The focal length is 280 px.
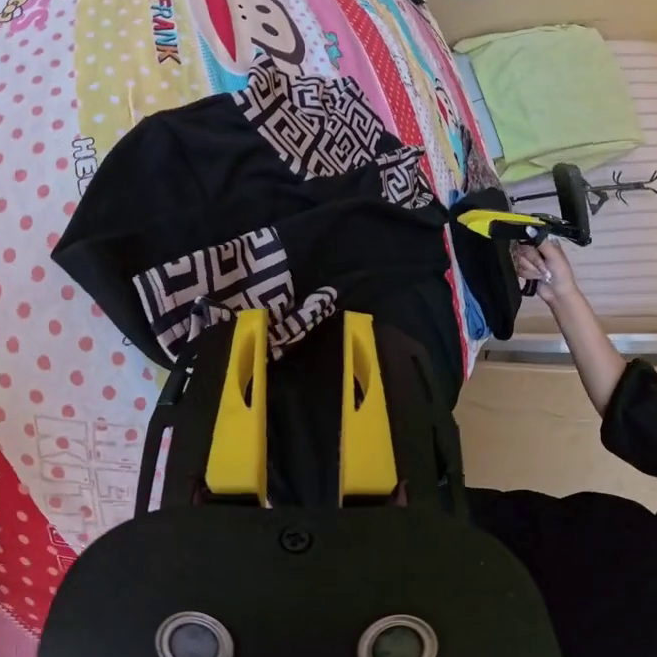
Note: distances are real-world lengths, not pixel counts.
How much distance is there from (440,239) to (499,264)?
0.22m

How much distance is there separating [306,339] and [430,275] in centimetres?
30.2

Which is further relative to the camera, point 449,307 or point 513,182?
point 513,182

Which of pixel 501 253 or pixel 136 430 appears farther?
pixel 501 253

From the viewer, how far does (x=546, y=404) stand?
1.38m

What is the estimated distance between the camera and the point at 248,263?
0.728 feet

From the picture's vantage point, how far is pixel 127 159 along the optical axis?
0.14 metres

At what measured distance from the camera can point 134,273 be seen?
150mm

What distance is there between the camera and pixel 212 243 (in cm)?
20.0

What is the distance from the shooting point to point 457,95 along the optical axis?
0.79m

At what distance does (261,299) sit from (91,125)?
0.20 meters

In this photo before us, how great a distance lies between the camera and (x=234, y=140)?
200 mm

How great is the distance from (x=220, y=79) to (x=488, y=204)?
0.68m

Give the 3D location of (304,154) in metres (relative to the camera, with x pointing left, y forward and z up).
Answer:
(0.025, 0.280, 0.194)

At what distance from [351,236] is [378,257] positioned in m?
0.06

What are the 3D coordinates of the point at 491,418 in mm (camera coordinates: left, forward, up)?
(-986, 1507, -543)

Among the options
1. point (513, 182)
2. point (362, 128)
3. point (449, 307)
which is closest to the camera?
point (362, 128)

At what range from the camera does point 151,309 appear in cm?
15.2

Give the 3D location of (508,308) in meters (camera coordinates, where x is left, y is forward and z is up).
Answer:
(-0.481, 0.669, 0.050)

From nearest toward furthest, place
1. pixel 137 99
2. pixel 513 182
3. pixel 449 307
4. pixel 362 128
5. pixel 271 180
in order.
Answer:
pixel 137 99 → pixel 271 180 → pixel 362 128 → pixel 449 307 → pixel 513 182

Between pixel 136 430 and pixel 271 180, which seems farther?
pixel 271 180

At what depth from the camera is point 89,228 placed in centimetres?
13.1

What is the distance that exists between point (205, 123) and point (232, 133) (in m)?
0.03
